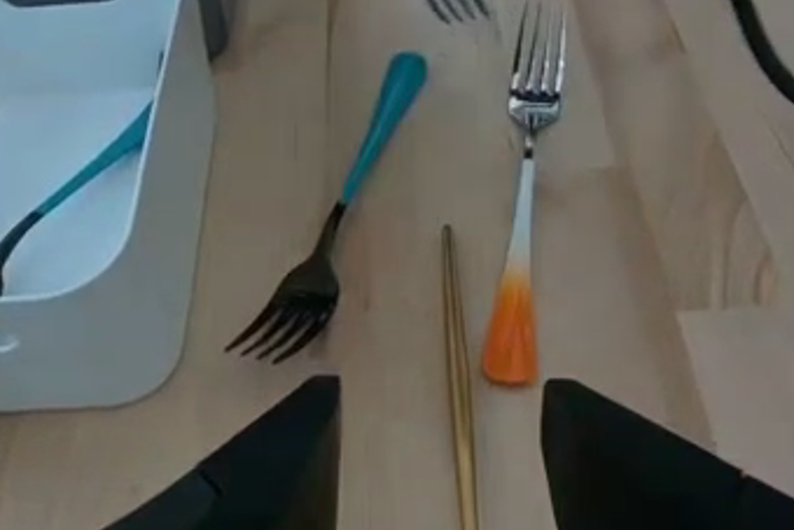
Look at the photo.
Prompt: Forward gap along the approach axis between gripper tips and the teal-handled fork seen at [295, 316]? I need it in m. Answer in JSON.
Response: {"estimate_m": 0.183}

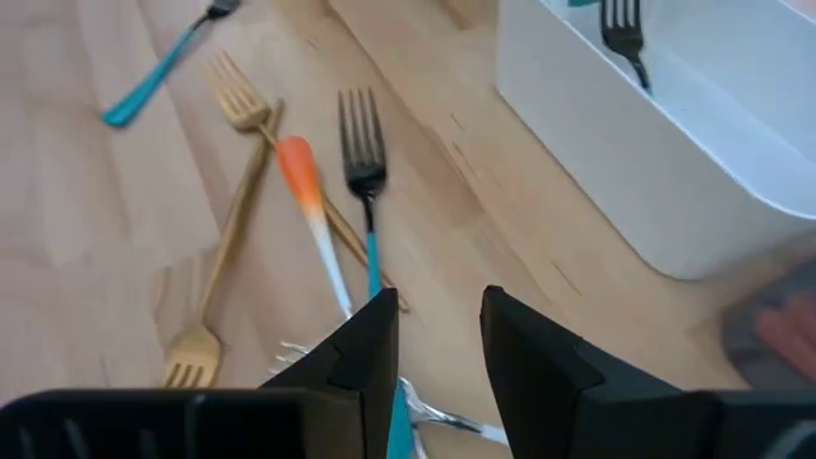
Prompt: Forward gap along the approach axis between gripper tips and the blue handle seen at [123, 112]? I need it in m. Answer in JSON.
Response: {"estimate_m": 0.195}

